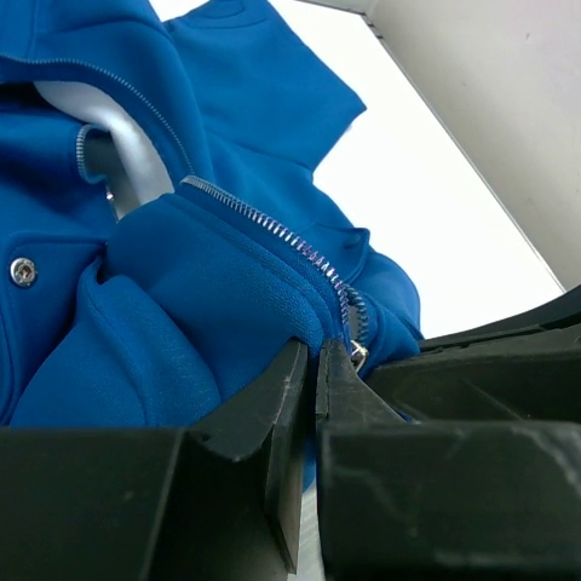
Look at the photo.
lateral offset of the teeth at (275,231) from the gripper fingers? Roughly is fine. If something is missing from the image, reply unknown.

It comes to 12 millimeters to the left.

